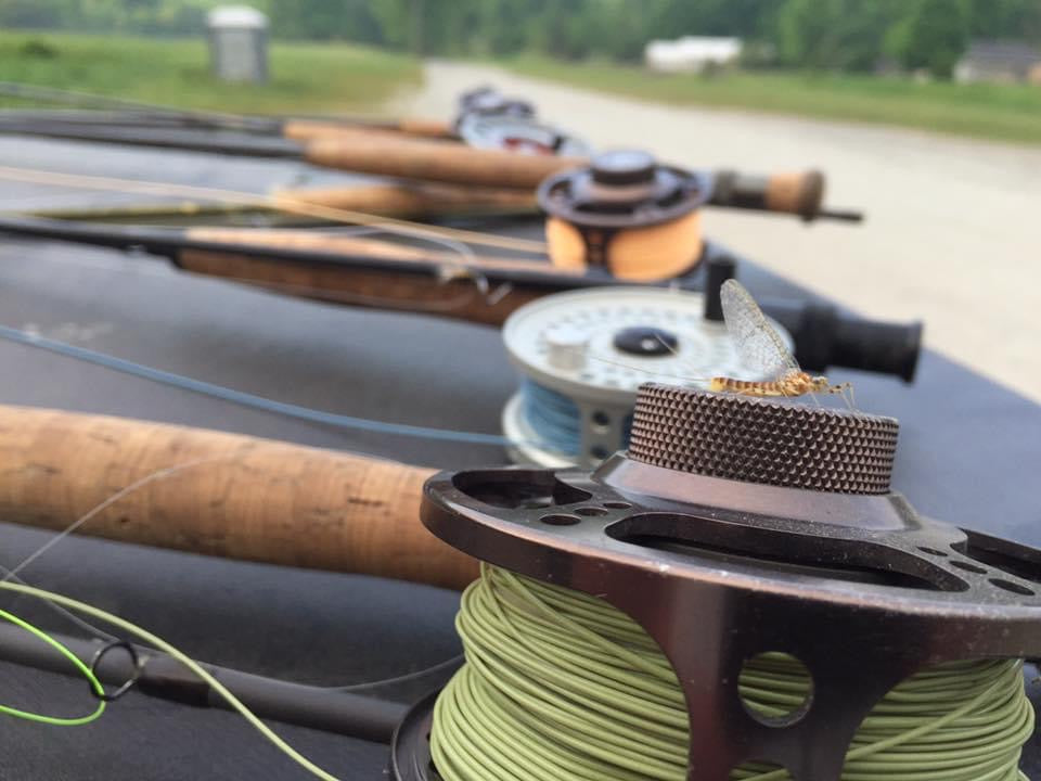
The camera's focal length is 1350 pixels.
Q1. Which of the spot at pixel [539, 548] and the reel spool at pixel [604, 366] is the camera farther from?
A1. The reel spool at pixel [604, 366], I'd say.

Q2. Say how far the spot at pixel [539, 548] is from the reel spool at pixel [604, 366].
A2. Roughly 12.7 centimetres.

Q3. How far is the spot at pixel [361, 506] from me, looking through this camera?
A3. Its depth is about 30.2 centimetres.

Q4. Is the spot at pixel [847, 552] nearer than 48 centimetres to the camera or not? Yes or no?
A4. Yes

